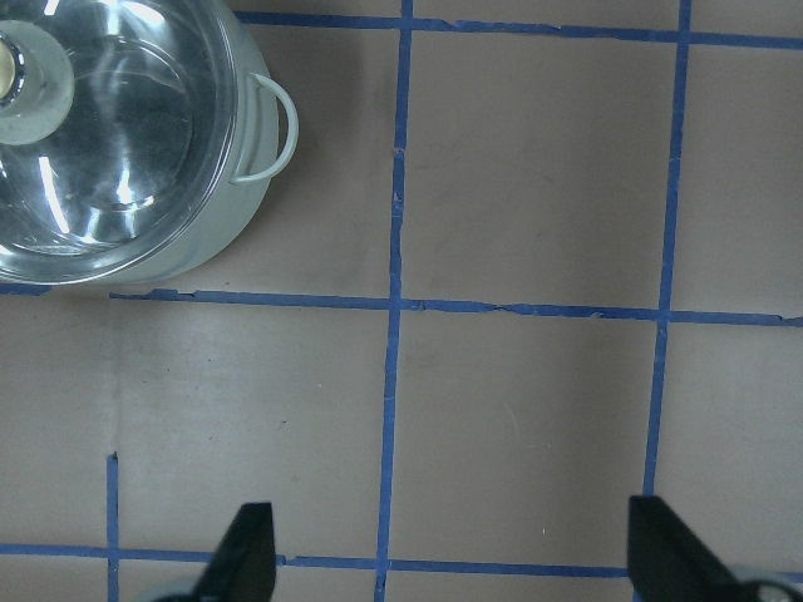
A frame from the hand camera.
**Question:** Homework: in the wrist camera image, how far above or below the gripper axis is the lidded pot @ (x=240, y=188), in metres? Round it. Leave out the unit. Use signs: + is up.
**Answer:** +0.11

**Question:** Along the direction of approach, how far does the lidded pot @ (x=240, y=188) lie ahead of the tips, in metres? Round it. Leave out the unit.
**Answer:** 0.25

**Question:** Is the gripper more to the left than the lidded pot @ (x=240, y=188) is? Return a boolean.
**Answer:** false

